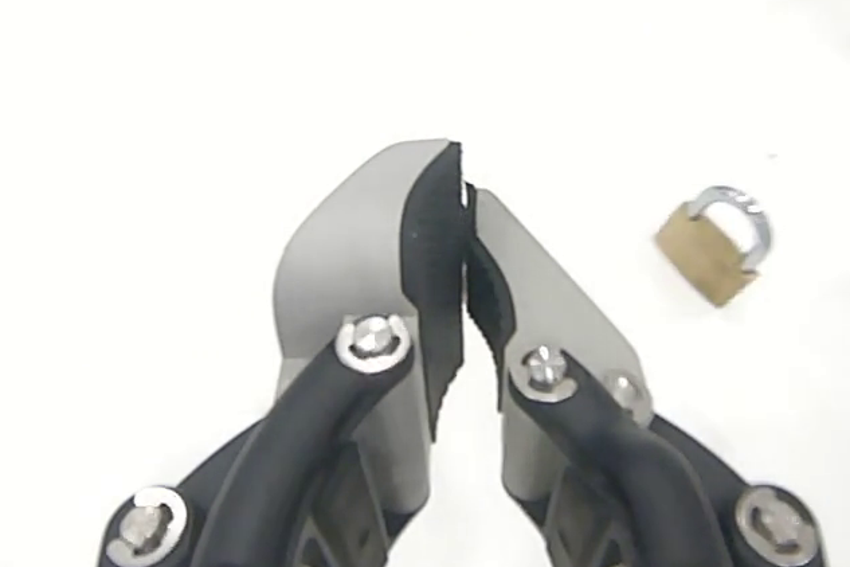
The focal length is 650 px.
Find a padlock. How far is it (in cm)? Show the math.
Pixel: (694, 241)
Edges: (687, 201), (755, 278)
Apparent size = √((755 − 687)² + (278 − 201)²) = 103 px
True size ≈ 4.2 cm
Depth = focal length × true size ÷ apparent size = 650 × 4.2 ÷ 103 = 26.5 cm
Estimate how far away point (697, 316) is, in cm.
28.8
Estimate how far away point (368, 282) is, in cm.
9.7
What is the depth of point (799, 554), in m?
0.068
